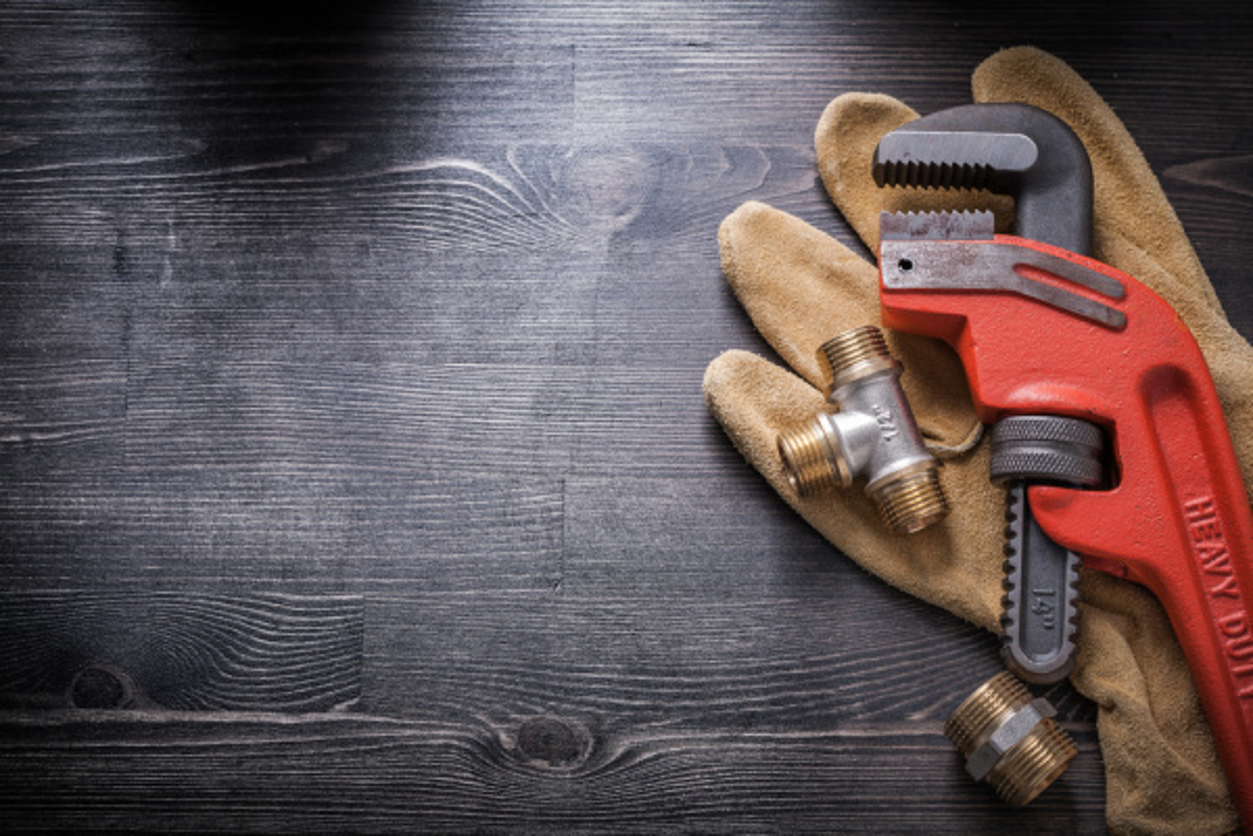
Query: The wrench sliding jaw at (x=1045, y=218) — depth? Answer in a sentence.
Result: The image puts the wrench sliding jaw at (x=1045, y=218) at a depth of 0.288 m.
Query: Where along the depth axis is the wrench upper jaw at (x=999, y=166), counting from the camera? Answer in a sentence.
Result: Seen from the camera, the wrench upper jaw at (x=999, y=166) lies at a depth of 0.287 m.
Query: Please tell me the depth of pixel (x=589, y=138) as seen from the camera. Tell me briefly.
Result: The range from the camera to pixel (x=589, y=138) is 0.316 m.
